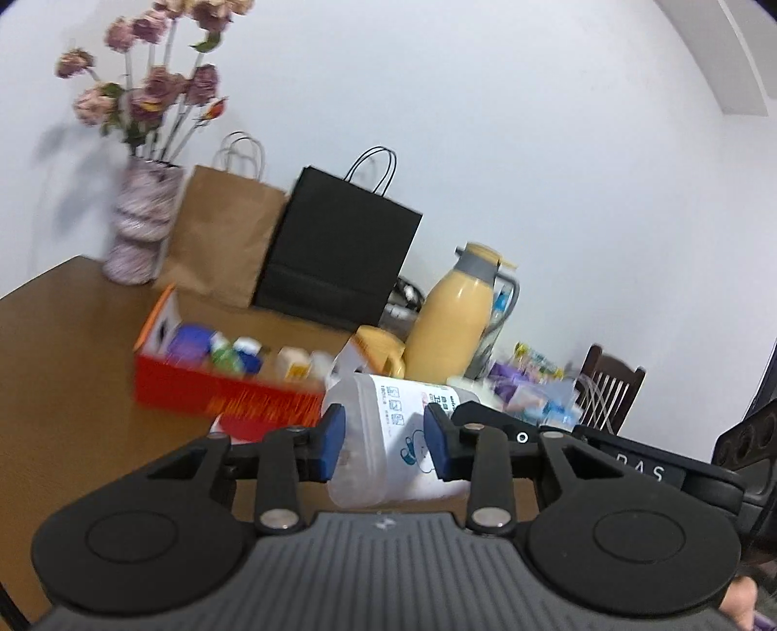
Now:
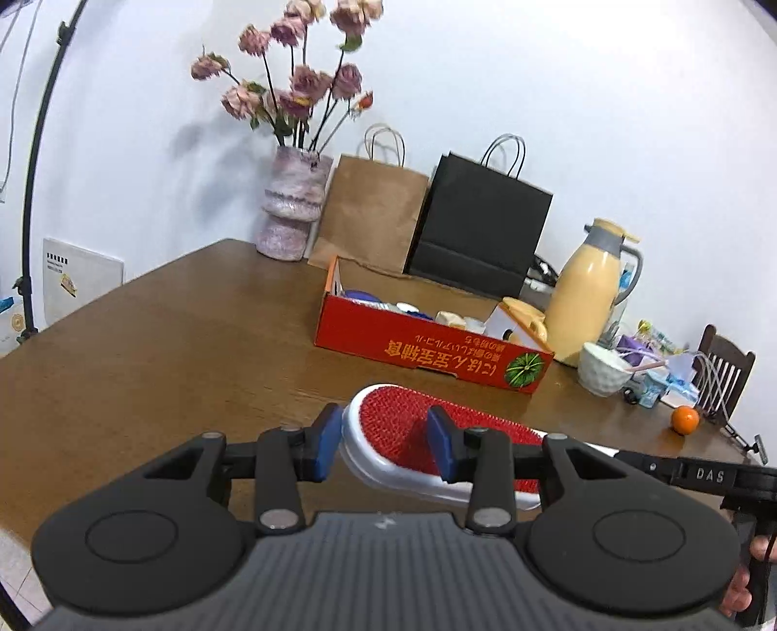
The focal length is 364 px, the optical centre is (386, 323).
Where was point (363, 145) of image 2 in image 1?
[220, 154]
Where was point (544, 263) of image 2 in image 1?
[409, 286]
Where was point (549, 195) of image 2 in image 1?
[418, 215]
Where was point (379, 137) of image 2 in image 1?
[237, 146]
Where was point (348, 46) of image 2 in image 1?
[206, 45]
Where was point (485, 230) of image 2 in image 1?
[342, 253]
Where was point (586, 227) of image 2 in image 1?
[458, 250]
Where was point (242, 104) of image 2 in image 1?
[92, 110]
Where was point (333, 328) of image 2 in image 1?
[150, 385]
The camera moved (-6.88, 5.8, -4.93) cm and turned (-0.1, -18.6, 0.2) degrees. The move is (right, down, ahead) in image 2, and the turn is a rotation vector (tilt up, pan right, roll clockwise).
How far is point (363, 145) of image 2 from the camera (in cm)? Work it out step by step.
Same point in image 1: (220, 154)
Lens distortion: too large to triangulate
Depth ≈ 75.5 cm
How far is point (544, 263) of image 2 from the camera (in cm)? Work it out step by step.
Same point in image 1: (409, 286)
Lens distortion: too large to triangulate
Depth ≈ 79.4 cm
